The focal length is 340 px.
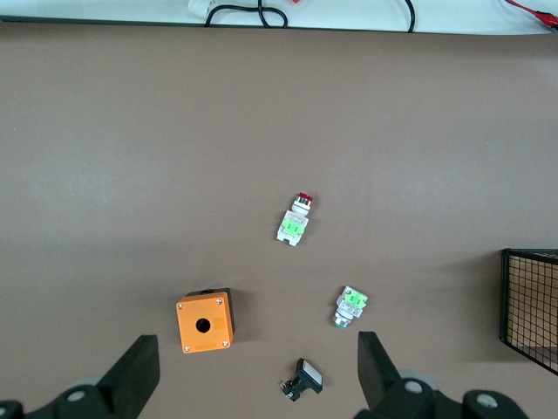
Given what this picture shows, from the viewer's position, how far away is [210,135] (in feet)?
1.812

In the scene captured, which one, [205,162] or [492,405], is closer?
[492,405]

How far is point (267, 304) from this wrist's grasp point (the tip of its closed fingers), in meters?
0.405

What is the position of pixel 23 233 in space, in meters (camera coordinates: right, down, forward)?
(-0.426, 0.033, 0.553)

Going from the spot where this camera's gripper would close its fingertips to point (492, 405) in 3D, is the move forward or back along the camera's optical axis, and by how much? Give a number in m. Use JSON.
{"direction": "back", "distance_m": 0.071}

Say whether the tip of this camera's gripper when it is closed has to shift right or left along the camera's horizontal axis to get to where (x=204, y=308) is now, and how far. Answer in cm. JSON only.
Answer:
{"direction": "left", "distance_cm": 10.4}

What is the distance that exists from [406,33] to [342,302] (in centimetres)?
45.3

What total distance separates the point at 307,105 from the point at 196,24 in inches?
8.83

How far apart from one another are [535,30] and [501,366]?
565mm

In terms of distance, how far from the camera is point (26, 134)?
0.549 metres

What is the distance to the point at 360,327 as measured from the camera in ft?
1.843

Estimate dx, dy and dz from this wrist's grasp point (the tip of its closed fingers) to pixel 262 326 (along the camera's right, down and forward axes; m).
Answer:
(-0.021, 0.126, 0.396)

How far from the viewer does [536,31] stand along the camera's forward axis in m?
0.562

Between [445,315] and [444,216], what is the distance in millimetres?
167

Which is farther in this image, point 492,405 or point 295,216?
point 295,216

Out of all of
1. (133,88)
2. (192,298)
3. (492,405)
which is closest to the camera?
(492,405)

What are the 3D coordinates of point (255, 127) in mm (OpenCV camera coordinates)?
(-43, -140, 553)

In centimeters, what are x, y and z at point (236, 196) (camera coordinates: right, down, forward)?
(-7.4, -2.7, 55.5)

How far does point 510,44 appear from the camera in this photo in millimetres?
555

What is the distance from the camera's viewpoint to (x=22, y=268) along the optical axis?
0.554 meters

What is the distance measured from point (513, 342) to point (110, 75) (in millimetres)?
790

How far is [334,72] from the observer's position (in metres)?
0.552

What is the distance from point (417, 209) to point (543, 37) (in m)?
0.350

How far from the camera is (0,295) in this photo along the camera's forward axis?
555 mm

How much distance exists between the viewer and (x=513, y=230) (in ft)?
1.842

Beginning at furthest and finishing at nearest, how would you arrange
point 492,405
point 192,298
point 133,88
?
point 133,88 > point 192,298 > point 492,405

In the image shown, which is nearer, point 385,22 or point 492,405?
point 492,405
